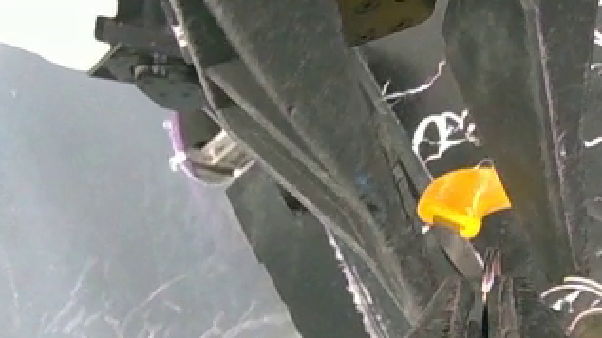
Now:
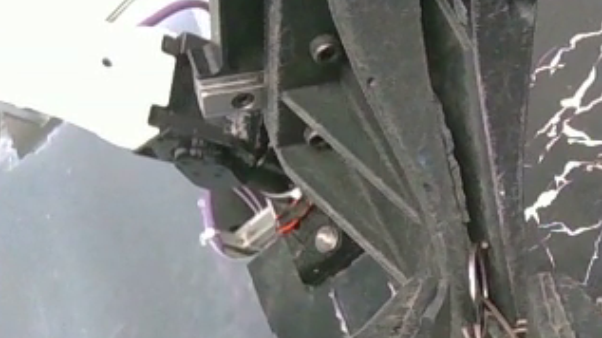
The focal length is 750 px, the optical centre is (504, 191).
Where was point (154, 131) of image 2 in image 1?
[105, 48]
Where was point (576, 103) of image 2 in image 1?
out of view
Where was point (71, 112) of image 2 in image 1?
[4, 34]
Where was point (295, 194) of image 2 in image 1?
hidden
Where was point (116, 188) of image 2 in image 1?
[70, 111]
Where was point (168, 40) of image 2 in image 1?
out of view
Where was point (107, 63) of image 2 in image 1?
out of view
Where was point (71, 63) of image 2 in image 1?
out of view
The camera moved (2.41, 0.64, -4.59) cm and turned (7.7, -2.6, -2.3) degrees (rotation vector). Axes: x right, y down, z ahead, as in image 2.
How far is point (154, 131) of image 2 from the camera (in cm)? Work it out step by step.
Same point in image 1: (105, 48)
Lens distortion: small
Corrected for the turn = (105, 48) rotated by (-7.7, 2.6, 2.3) degrees = (158, 138)
Disparity in y = 138 - 131 = 7 px, too small to triangulate
Depth: about 43.9 cm
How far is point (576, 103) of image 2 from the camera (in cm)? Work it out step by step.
Same point in image 1: out of view, so can't triangulate
Depth: about 49.0 cm
